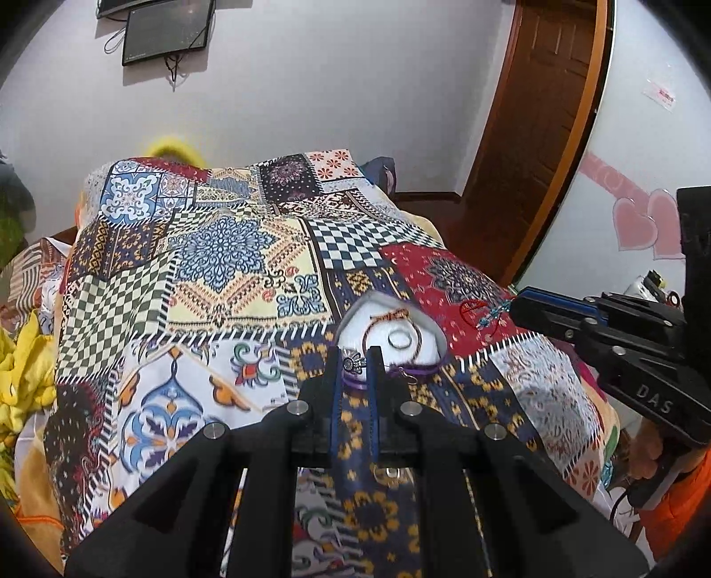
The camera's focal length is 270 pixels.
The point at (437, 187) closer than 3 meters to the lens? Answer: Yes
The point at (483, 101) or the point at (390, 326): which one is farther away from the camera? Answer: The point at (483, 101)
Determine the additional camera distance of the point at (465, 168) over the point at (512, 392). Answer: 1.72 meters
